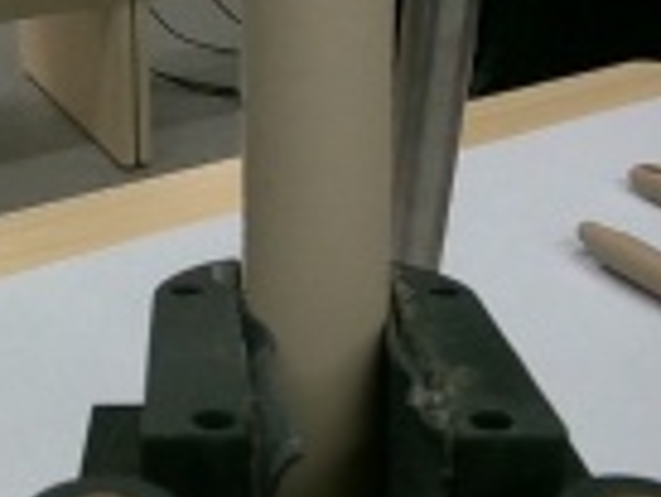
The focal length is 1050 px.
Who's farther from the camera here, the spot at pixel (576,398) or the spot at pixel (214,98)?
The spot at pixel (214,98).

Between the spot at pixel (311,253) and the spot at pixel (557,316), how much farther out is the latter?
37.8 cm.

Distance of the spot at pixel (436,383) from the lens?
8.6 cm.

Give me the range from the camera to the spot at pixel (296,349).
9.4 cm.

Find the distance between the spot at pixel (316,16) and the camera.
8.7 cm.

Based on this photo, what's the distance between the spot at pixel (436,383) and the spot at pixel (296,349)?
1.4 cm.

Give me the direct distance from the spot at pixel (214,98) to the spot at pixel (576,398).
193.7 cm.

